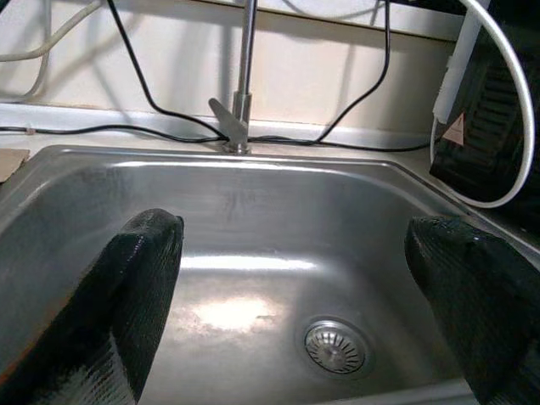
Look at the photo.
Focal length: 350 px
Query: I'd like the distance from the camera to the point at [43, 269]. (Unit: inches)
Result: About 13.9 inches from the camera.
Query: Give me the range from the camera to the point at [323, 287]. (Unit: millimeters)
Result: Roughly 538 millimeters.
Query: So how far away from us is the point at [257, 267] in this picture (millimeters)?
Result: I'd say 542 millimeters.
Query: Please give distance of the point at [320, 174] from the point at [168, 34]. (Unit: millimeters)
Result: 303 millimeters
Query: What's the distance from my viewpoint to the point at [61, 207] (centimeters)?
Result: 38.6 centimeters from the camera.
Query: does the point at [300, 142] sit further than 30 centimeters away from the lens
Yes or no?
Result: yes
